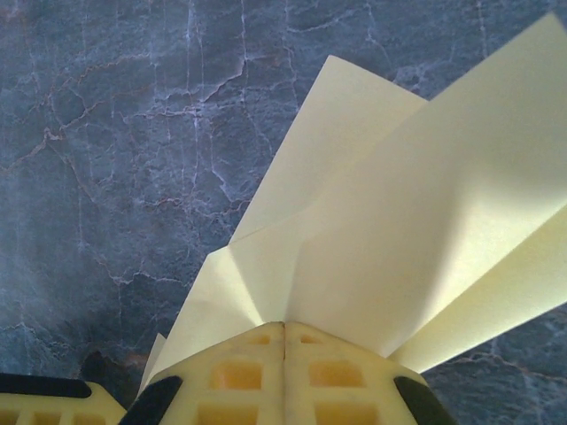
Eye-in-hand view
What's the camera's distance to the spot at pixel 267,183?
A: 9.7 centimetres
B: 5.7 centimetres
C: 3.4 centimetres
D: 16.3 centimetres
A: 9.7 centimetres
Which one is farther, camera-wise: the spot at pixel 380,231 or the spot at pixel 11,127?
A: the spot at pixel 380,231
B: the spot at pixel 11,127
B: the spot at pixel 11,127
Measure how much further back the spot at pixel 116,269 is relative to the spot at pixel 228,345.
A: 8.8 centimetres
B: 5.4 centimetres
B: 5.4 centimetres
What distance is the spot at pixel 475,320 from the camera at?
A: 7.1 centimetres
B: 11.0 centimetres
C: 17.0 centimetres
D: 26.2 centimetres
A: 7.1 centimetres
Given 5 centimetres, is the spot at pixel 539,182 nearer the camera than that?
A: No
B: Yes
A: No
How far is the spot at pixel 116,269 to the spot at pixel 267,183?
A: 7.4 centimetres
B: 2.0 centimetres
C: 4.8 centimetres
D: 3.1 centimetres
A: 7.4 centimetres
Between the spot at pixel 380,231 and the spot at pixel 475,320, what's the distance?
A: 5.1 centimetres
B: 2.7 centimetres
B: 2.7 centimetres
